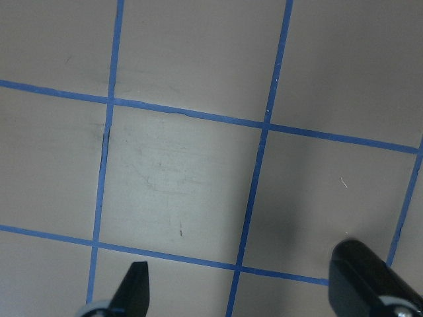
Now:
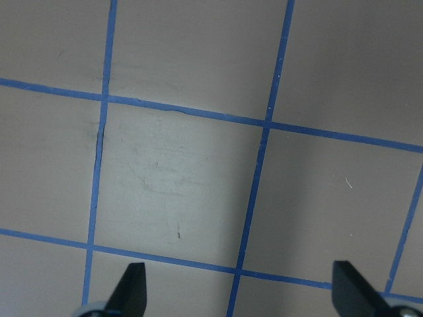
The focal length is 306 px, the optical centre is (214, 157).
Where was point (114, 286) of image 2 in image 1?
[118, 282]
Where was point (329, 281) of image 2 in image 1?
[326, 277]
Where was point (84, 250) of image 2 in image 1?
[90, 247]
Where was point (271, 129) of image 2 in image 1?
[269, 131]
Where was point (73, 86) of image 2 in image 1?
[80, 89]
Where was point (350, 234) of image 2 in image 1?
[346, 232]
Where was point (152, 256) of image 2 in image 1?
[155, 253]
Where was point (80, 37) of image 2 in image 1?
[88, 43]
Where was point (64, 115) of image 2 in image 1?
[71, 117]
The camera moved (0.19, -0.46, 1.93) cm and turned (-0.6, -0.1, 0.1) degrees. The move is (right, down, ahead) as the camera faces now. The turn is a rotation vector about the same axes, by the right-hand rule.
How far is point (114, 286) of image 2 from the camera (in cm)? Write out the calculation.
Match in image 1: (118, 282)
Lens distortion: small
Without the rotation = (118, 282) rotated by (0.6, 0.1, -0.1) degrees = (119, 278)
Disparity in y = 278 − 286 = -8 px, too small to triangulate
Depth ≈ 50.2 cm
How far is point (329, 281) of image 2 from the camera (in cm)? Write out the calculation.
Match in image 1: (326, 277)
Lens distortion: small
Without the rotation = (326, 277) rotated by (0.6, 0.1, -0.1) degrees = (326, 273)
Disparity in y = 273 − 281 = -8 px, too small to triangulate
Depth ≈ 48.8 cm
